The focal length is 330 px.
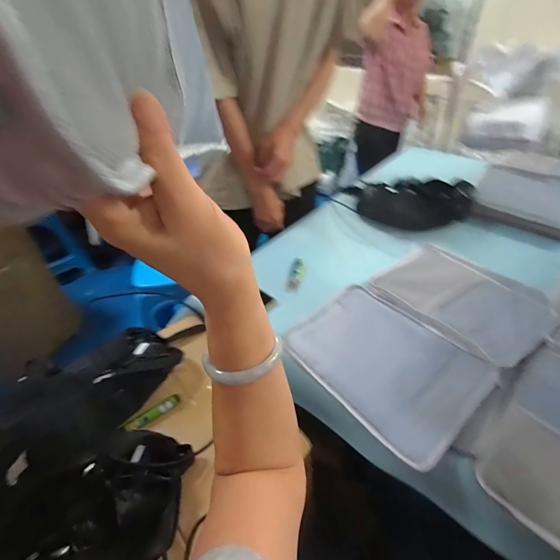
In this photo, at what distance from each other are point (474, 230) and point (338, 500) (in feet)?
2.621

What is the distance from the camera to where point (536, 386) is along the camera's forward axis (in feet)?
1.632

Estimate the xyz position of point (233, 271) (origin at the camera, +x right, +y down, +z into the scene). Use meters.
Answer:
(-0.029, -0.005, 0.208)

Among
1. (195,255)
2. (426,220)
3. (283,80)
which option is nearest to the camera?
(195,255)

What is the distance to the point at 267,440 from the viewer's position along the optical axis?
0.287 m

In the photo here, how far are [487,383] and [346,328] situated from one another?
244mm

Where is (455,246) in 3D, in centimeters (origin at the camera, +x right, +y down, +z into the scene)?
(49.0, -9.1, 88.5)

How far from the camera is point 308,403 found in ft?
2.024

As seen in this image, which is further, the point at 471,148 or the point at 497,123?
the point at 471,148

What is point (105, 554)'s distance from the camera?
1.317 feet

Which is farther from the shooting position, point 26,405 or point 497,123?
point 497,123

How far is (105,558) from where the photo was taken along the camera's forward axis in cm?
40.0

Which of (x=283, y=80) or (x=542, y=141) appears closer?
(x=283, y=80)

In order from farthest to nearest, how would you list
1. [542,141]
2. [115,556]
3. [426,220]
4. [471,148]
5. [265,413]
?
[471,148] > [542,141] > [426,220] > [115,556] > [265,413]

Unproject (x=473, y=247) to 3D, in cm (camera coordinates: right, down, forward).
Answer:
(53.5, -8.8, 87.3)

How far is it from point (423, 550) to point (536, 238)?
80.7 cm

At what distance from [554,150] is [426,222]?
4.372 feet

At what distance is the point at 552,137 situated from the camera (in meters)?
1.625

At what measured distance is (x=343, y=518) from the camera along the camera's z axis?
29.93 inches

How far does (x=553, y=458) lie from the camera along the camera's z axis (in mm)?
425

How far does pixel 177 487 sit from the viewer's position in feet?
1.499

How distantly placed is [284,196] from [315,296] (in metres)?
0.363

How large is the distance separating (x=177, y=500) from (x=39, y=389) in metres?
0.247
